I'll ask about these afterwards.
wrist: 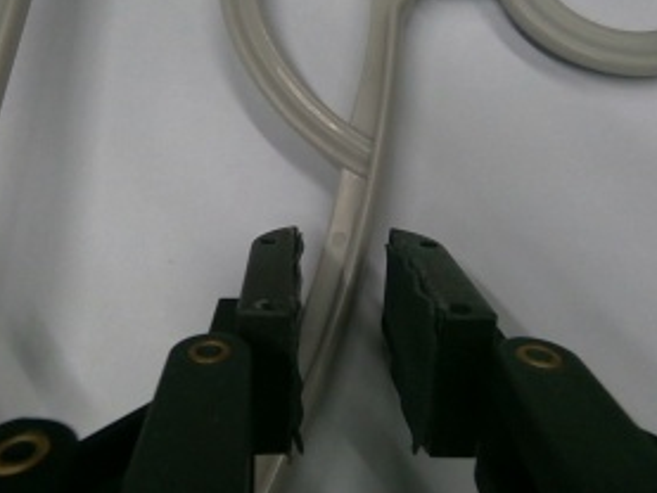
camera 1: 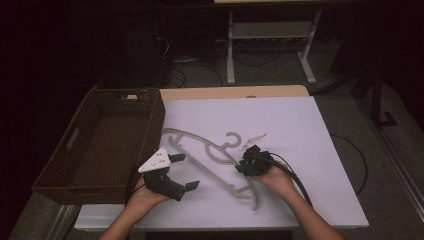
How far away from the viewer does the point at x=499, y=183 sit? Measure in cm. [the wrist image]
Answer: 13
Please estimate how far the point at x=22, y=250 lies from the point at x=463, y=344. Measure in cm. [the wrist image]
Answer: 11
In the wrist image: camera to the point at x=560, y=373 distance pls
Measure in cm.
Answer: 6
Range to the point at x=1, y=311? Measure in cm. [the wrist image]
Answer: 12
